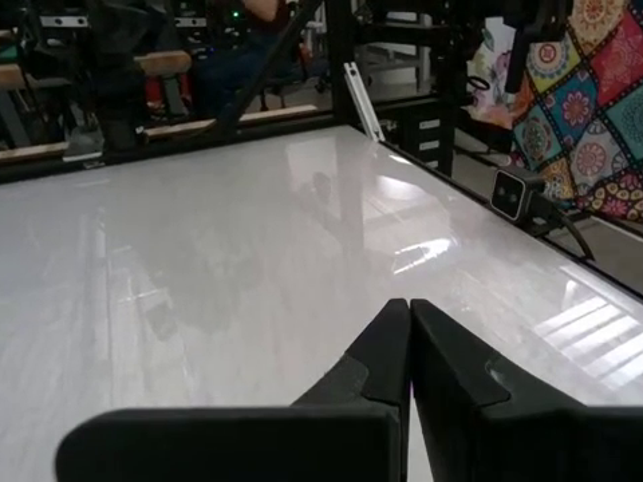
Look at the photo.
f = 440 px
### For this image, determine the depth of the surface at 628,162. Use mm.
1880 mm

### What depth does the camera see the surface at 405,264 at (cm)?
39.9 cm

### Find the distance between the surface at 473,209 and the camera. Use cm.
48.0 cm

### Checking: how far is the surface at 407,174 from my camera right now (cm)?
58.2 cm

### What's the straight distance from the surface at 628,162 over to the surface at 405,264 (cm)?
204.6 cm

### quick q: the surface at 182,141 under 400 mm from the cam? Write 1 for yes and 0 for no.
0

